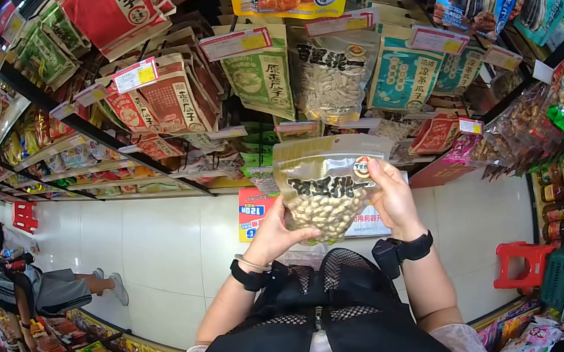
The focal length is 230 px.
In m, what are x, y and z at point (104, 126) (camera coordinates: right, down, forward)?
(-0.669, -0.186, 0.654)

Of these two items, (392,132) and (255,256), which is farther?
(392,132)

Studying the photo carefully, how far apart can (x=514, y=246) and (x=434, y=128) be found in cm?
161.9

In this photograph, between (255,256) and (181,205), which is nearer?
(255,256)

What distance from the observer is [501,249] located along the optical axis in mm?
1103

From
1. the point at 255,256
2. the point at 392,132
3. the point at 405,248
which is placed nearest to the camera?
the point at 405,248

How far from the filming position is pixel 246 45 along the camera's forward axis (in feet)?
0.874

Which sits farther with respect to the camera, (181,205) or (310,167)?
(181,205)

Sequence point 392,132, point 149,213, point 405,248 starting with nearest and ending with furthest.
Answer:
point 405,248 → point 392,132 → point 149,213

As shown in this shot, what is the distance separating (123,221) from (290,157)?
1.725m

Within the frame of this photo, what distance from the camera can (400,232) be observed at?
1.011ft

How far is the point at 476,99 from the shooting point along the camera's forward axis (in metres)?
0.763

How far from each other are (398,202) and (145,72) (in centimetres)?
42.2

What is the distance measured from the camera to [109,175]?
3.136 ft

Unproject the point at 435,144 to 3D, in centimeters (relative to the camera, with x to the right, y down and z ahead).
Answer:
(51.0, -11.1, 64.2)

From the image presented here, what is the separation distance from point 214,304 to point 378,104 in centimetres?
50.1

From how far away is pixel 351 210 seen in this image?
0.346 m

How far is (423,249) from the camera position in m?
0.282

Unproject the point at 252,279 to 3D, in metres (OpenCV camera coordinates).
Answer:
(-0.051, 0.166, 0.342)

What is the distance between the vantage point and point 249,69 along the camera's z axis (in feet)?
1.302

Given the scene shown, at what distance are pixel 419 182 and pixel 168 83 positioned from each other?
125.5cm

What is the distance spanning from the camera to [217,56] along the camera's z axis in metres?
0.284

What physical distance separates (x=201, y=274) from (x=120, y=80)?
1339mm
